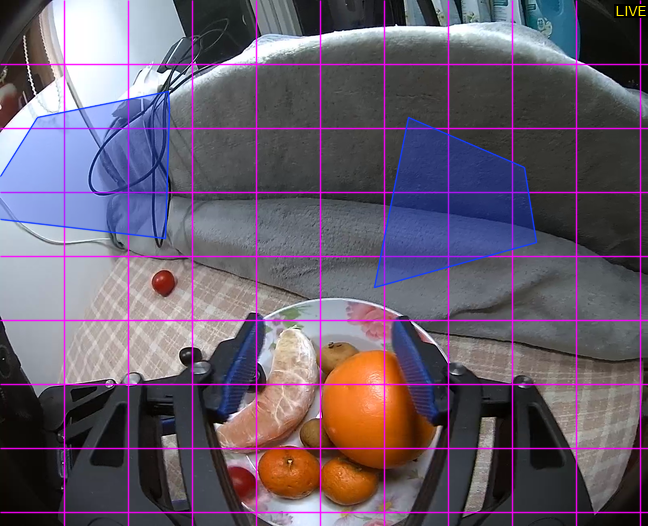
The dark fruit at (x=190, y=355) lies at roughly 19.8 cm from the camera.
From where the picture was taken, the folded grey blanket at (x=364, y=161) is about 16.4 cm away.
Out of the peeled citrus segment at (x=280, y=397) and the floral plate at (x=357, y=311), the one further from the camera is the floral plate.
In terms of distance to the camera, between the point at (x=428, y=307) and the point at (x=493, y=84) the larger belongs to the point at (x=428, y=307).
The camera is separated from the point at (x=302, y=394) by 14.8 cm.
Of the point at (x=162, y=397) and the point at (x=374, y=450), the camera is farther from the point at (x=374, y=450).
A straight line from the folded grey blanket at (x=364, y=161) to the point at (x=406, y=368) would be 13.4 cm long.
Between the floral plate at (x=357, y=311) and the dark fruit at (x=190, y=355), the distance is 16.2 cm.
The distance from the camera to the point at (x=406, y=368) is 9.5 cm.
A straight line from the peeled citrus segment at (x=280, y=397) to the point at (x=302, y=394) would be 1.6 cm long.
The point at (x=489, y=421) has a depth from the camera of 12.5 cm.
